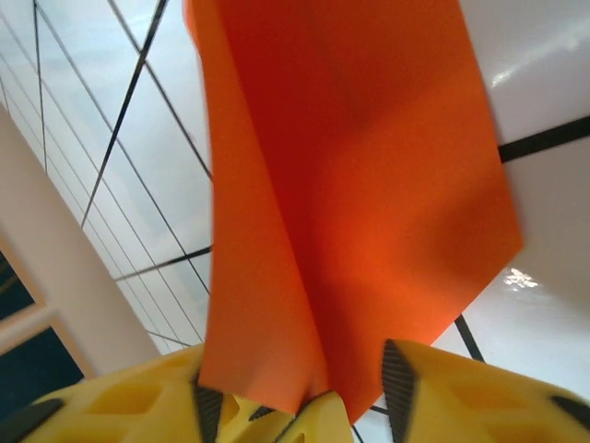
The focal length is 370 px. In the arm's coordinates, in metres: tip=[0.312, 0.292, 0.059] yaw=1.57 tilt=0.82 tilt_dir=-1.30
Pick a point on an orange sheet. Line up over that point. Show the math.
Orange sheet: at (365, 221)
Going straight down, the gripper lands at: (386, 284)
Offset right in the image ≈ -0.011 m
Offset up in the image ≈ 0.019 m
Image right, in the arm's axes = (cos(yaw), sin(yaw)) = (cos(1.57), sin(1.57)) = (0.001, 1.000)
Image up, in the arm's axes = (-sin(yaw), cos(yaw)) = (-1.000, 0.001)
Move = offset right × image right + offset up × image up = -0.011 × (0.001, 1.000) + 0.019 × (-1.000, 0.001) = (-0.019, -0.011) m
Target = tip + move = (0.312, 0.292) + (-0.019, -0.011) = (0.293, 0.281) m
Length of the move = √((-0.019)² + (-0.011)²) = 0.022 m
Lined up before moving (within 0.02 m)? 0.022 ≥ 0.02, so no
